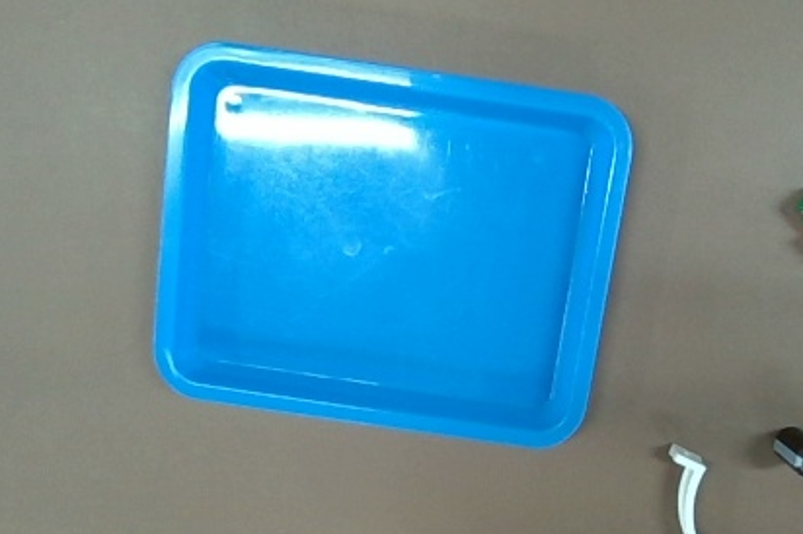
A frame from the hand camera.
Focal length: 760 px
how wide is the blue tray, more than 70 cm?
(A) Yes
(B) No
B
